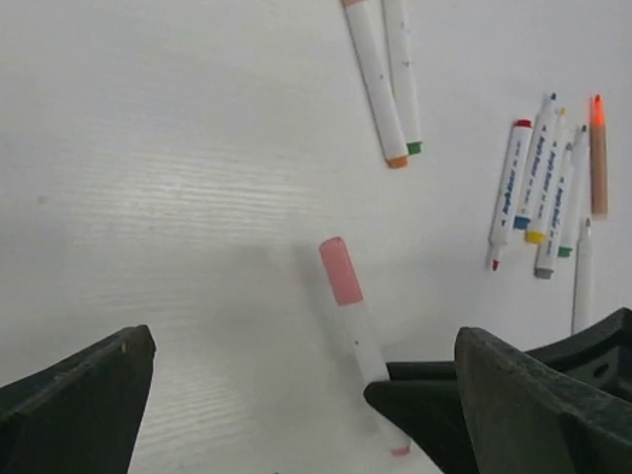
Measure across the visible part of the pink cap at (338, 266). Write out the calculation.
Actual size ≈ 3.5 cm
Endpoints: (329, 239), (350, 302)
Size in the image = √((350 - 329)² + (302 - 239)²) = 66 px
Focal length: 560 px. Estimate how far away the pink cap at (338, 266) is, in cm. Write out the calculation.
Depth = focal length · actual size / size in the image = 560 · 3.5 / 66 = 29.7 cm
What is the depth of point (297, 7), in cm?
28.1
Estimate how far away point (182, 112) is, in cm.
24.6
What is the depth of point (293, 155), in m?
0.28
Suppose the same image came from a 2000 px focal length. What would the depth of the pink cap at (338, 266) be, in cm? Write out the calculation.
Depth = focal length · actual size / size in the image = 2000 · 3.5 / 66 = 106.1 cm
